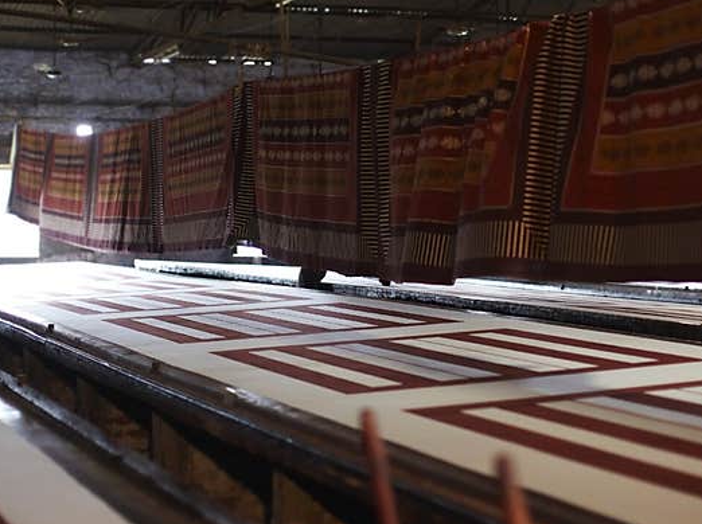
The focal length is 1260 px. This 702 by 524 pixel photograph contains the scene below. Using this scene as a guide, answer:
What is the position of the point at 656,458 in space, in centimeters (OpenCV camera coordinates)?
(64, 41, 260)

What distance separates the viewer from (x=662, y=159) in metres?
3.92

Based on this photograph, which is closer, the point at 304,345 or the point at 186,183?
the point at 304,345

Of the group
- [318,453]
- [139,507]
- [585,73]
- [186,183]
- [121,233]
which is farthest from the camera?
[121,233]

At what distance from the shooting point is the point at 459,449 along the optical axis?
2.72 meters

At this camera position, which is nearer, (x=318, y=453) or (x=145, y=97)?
(x=318, y=453)

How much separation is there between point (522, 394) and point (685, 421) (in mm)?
602

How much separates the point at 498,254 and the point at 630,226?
538 mm

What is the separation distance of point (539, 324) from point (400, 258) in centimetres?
88

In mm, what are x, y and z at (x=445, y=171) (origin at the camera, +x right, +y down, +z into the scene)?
(378, -361, 5002)

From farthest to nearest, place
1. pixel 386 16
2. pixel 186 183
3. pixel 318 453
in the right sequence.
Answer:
pixel 386 16 → pixel 186 183 → pixel 318 453

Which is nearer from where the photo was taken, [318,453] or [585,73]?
[318,453]

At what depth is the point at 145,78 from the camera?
75.2ft

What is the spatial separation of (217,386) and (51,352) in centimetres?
174

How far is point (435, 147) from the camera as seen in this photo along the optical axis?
506cm

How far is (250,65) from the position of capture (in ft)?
77.9

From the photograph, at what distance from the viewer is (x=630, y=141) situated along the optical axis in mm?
4055

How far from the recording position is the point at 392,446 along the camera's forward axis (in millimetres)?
2704

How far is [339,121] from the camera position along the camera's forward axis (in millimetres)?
6084

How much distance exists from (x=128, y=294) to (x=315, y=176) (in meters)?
2.40

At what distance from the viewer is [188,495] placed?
7.81 ft

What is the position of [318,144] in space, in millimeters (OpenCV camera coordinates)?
(-163, -587, 6321)

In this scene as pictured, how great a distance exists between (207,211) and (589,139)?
4.02 metres
